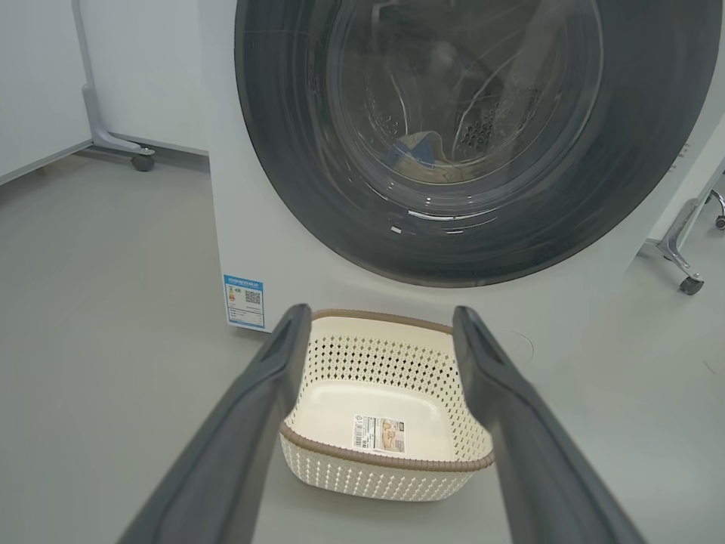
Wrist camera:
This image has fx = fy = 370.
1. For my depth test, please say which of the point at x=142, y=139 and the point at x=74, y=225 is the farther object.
The point at x=142, y=139.
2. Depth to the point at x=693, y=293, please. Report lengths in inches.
~40.6 inches.
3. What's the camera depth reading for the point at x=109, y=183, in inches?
~42.9 inches.
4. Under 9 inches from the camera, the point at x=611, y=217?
No.
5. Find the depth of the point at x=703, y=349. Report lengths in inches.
~32.8 inches.
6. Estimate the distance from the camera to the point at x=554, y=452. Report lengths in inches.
~2.4 inches.
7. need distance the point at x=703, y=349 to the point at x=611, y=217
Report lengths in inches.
~28.7 inches.
